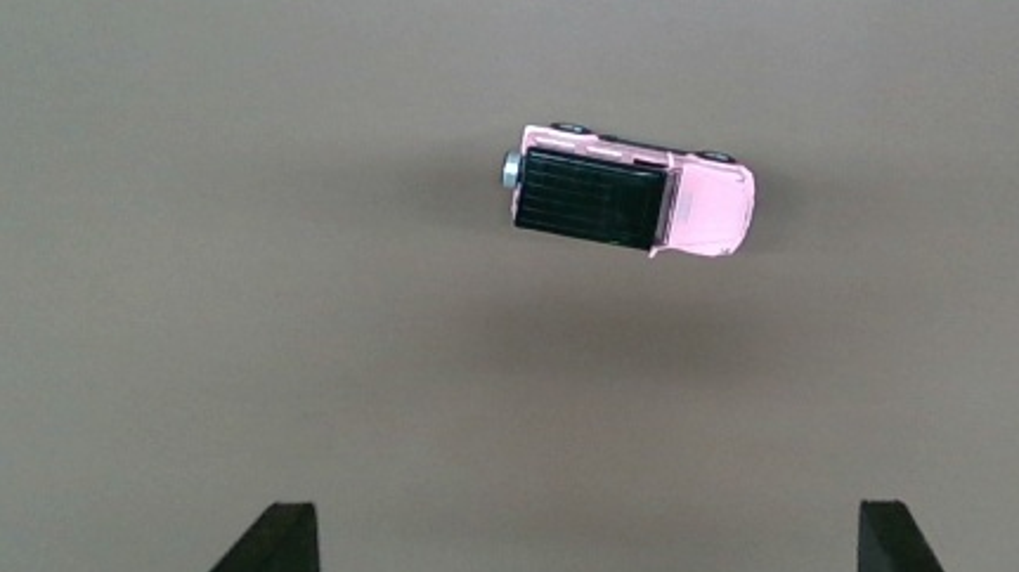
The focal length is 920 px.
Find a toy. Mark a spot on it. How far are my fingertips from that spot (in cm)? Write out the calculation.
Where the fingertips would meet: at (590, 519), depth ≈ 16.4 cm
Toy: at (601, 187), depth ≈ 45.6 cm
Ahead = object depth - fingertip depth = 45.6 - 16.4 = 29.2 cm
Right of the fingertips ≈ -1.3 cm
Down from the fingertips ≈ -5.5 cm
Straight-line distance = √(ahead² + right² + down²) = √(29.2² + (-1.3)² + (-5.5)²) = 29.7 cm
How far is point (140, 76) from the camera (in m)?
0.50
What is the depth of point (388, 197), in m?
0.51
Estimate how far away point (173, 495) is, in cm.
54.3
